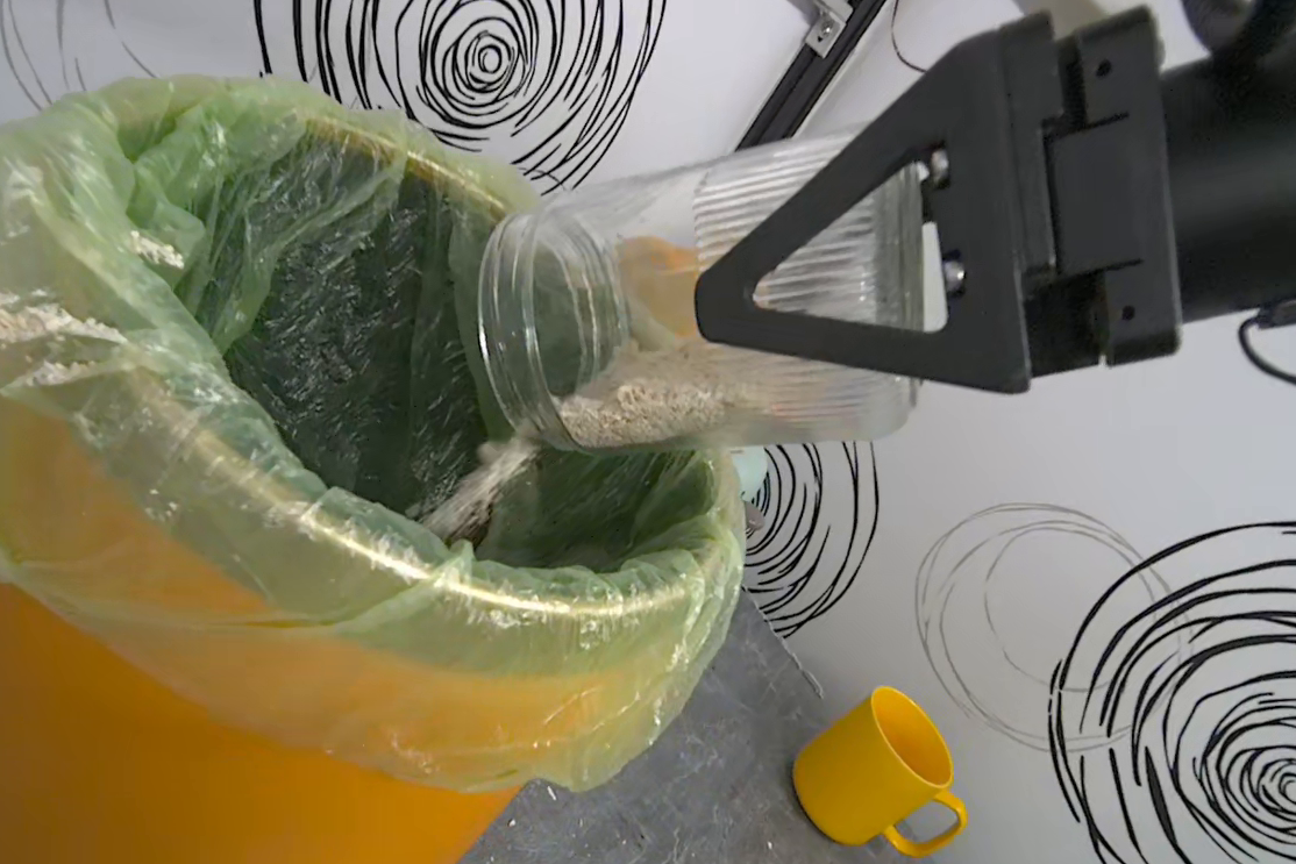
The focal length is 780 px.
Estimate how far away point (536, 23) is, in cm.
58.5
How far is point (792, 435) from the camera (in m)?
0.23
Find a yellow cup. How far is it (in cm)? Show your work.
Pixel: (870, 772)
Edge pixels: (828, 835), (943, 739)
Span in the image = √((943 − 828)² + (835 − 739)²) = 150 px
True span ≈ 11.3 cm
Depth = focal length × true span / span in the image = 780 × 11.3 / 150 = 58.8 cm
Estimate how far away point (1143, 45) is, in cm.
15.2
